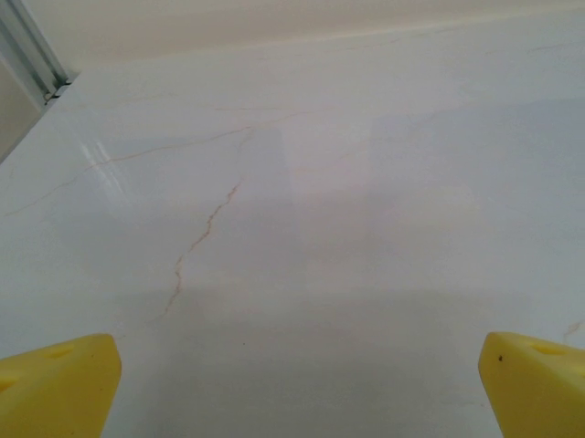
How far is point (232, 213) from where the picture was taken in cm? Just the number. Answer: 22.5
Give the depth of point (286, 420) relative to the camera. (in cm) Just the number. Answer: 14.3
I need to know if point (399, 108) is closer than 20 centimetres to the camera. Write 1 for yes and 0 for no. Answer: 0
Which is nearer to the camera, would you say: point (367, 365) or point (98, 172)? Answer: point (367, 365)
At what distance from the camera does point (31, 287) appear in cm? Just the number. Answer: 20.3
